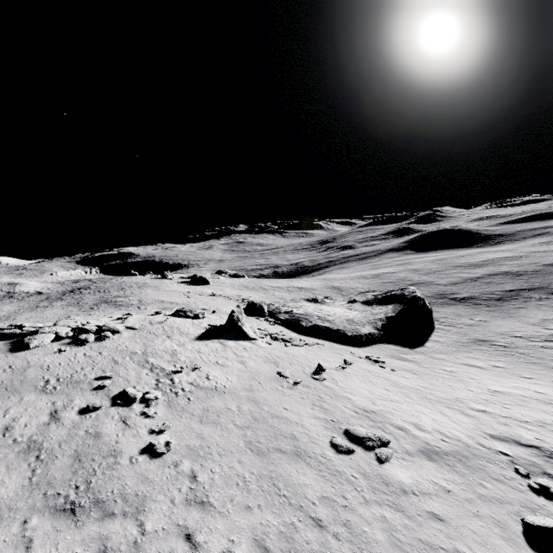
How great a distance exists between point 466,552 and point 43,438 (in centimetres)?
1557

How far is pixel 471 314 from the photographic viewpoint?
146 feet

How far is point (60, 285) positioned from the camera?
74938 mm

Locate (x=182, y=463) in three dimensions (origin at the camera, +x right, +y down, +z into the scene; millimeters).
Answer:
(-3648, 7278, 10758)

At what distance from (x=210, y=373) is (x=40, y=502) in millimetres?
9774

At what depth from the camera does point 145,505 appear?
8992mm

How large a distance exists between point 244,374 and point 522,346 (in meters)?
32.1

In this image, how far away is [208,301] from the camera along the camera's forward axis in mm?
46219

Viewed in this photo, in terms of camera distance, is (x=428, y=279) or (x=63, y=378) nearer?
(x=63, y=378)

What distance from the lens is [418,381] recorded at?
21672mm

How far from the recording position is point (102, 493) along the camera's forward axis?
923 cm

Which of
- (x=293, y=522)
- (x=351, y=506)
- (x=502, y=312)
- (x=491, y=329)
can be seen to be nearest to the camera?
(x=293, y=522)

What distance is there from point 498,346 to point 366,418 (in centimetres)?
2649

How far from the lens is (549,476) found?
12.2 m

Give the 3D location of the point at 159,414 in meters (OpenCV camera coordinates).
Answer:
(-5.71, 6.72, 13.48)

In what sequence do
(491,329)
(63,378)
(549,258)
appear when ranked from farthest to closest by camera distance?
(549,258), (491,329), (63,378)

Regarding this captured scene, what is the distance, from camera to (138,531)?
8180mm

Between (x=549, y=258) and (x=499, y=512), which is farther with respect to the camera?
(x=549, y=258)

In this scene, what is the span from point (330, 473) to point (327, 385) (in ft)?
25.3

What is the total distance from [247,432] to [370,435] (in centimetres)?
591

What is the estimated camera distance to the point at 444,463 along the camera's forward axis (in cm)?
1229

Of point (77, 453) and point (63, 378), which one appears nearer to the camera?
point (77, 453)

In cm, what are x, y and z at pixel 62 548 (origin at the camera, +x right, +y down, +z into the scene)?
(-589, 749, 762)
